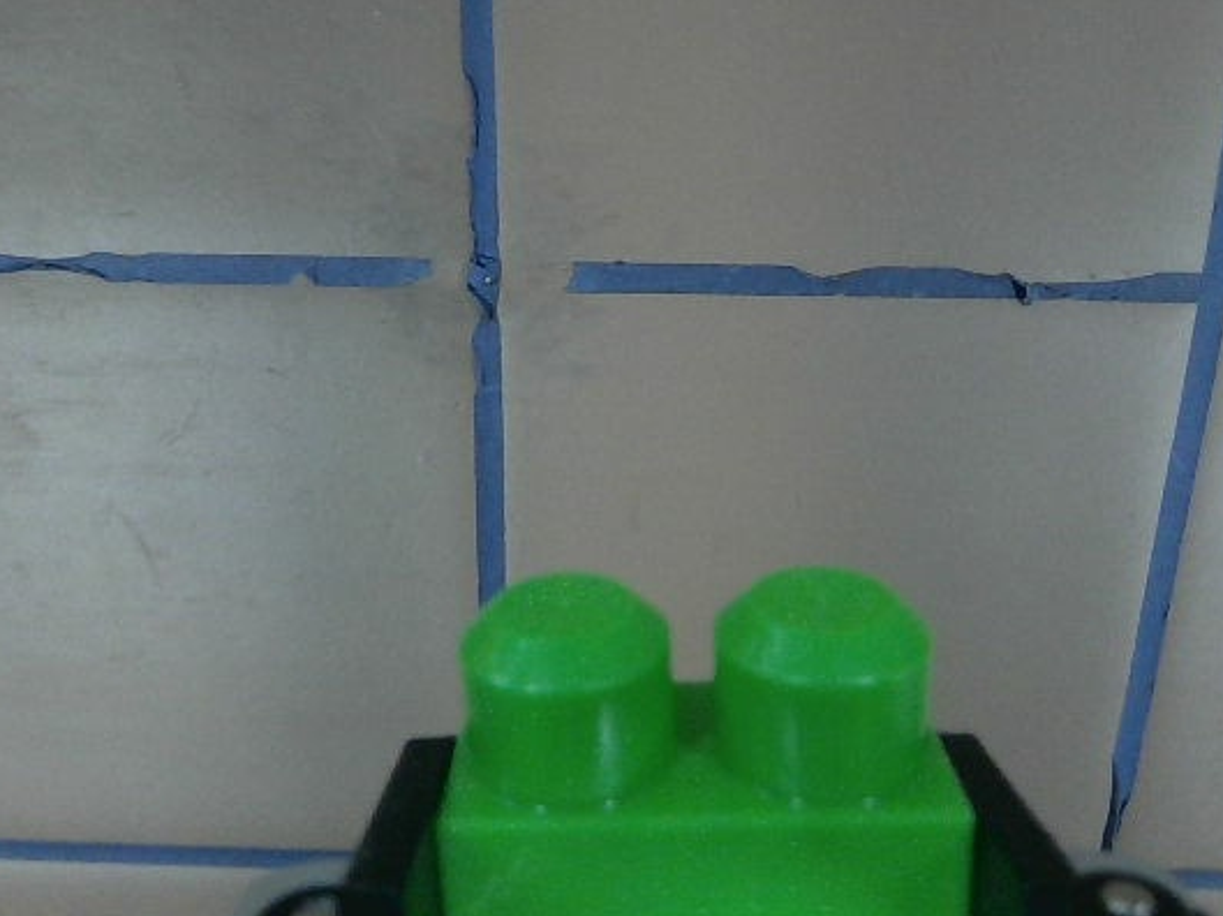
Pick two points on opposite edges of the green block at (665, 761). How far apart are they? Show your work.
Actual size ≈ 6.2 cm
Edges: (456, 761), (946, 761)
Apparent size = 946 − 456 = 490 px
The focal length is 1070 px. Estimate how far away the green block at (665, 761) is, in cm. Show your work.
Distance from the camera = focal length × actual size ÷ apparent size = 1070 × 6.2 ÷ 490 = 13.5 cm
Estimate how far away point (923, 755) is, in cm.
13.4
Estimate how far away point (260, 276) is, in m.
0.355
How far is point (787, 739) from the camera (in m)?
0.120
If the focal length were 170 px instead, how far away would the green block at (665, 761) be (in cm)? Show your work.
Distance from the camera = focal length × actual size ÷ apparent size = 170 × 6.2 ÷ 490 = 2.2 cm
